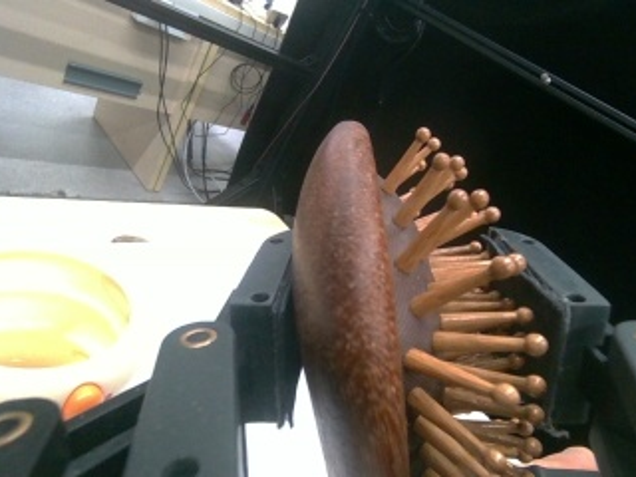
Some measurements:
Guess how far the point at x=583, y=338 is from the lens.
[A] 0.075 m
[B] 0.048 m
A

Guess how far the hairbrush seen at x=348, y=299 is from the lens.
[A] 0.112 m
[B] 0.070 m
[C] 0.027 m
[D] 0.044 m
B

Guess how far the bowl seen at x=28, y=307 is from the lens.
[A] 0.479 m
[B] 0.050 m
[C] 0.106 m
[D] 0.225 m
D

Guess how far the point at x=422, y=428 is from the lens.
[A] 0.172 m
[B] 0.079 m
B

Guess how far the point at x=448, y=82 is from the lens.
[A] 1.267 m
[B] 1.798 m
A

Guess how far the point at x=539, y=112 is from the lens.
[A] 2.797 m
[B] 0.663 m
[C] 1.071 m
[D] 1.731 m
C

